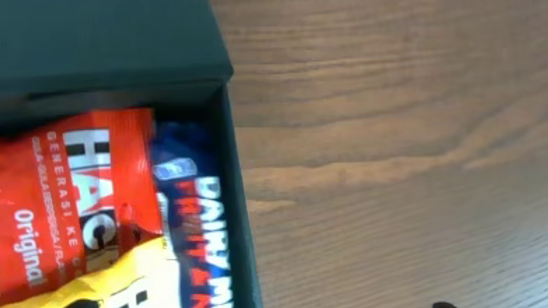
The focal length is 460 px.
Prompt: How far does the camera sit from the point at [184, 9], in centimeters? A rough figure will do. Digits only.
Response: 20

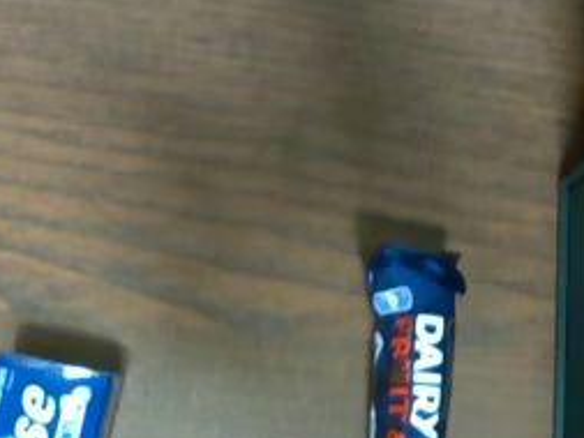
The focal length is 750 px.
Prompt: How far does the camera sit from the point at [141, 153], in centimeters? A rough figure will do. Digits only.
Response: 28

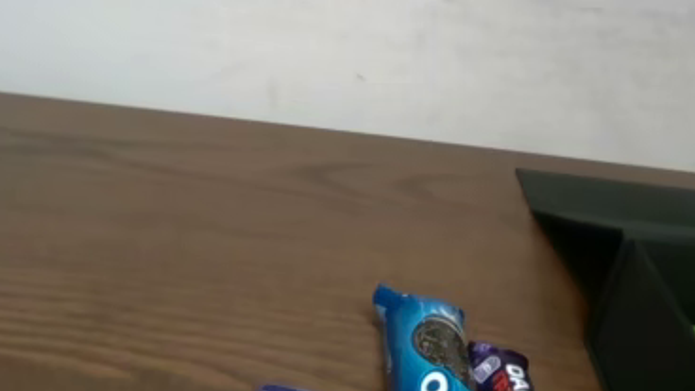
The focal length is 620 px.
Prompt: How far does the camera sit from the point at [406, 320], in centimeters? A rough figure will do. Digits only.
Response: 32

